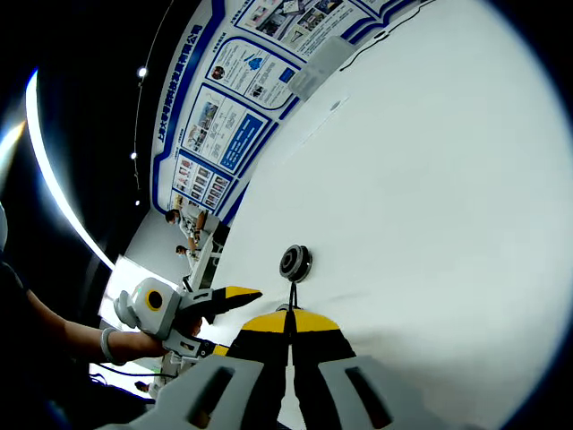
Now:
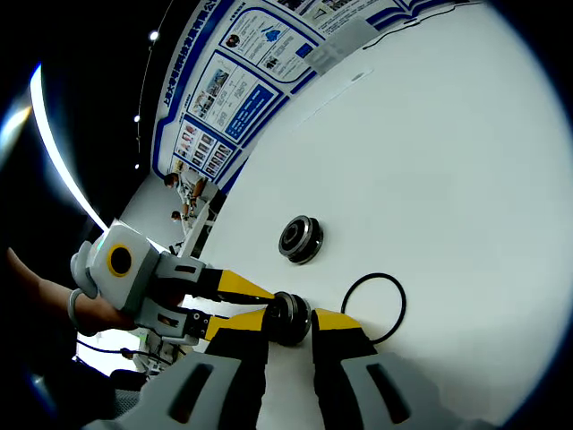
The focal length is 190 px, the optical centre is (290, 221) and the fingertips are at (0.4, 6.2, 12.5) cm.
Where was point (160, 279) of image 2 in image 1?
[184, 308]
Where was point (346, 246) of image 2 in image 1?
[337, 262]
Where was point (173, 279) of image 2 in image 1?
[193, 305]
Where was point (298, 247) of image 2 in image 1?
[293, 270]
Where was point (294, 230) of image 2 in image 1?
[289, 257]
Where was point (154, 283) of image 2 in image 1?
[179, 313]
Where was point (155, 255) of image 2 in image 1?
[178, 295]
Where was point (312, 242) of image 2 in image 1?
[303, 265]
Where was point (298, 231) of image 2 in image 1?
[292, 257]
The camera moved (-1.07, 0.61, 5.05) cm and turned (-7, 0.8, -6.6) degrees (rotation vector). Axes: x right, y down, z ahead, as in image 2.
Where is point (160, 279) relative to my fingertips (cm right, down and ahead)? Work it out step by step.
Match in image 1: (184, 308)
Lens distortion: too large to triangulate
Depth ~ 14.5 cm
Right of the camera ~ -12.4 cm
Down from the camera ~ 5.5 cm
Offset = (right, down, depth) - fingertips = (-12.4, 5.5, 14.5) - (0.4, 6.2, 12.5) = (-12.8, -0.7, 2.0) cm
If I closed now, would that point be between the fingertips? no
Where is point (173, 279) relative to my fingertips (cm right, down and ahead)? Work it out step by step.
Match in image 1: (193, 305)
Lens distortion: too large to triangulate
Depth ~ 14.7 cm
Right of the camera ~ -10.9 cm
Down from the camera ~ 5.5 cm
Offset = (right, down, depth) - fingertips = (-10.9, 5.5, 14.7) - (0.4, 6.2, 12.5) = (-11.3, -0.7, 2.2) cm
If I closed now, would that point be between the fingertips? no
